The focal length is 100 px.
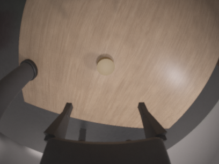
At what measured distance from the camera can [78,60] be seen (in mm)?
306

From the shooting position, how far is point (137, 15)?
0.807 ft

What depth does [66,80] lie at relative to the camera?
13.35 inches

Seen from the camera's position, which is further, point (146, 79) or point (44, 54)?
point (146, 79)

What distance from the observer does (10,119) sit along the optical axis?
1361 mm

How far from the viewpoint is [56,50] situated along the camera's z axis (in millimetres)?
277

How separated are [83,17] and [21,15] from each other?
1.034m

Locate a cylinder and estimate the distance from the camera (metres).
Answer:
(105,66), 0.301 metres

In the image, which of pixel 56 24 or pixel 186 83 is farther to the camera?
pixel 186 83

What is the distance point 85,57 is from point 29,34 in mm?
229

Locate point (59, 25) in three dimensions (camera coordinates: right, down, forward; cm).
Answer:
(-15.2, -17.6, 23.8)

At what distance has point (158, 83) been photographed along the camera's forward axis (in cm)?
38.8

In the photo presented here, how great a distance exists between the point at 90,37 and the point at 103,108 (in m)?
0.304

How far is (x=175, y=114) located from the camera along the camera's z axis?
55.1cm

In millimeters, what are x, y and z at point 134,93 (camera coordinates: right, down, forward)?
(106, 49, 402)

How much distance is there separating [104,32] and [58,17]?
158mm

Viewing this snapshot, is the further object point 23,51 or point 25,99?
point 25,99

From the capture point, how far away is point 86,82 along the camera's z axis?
0.351m
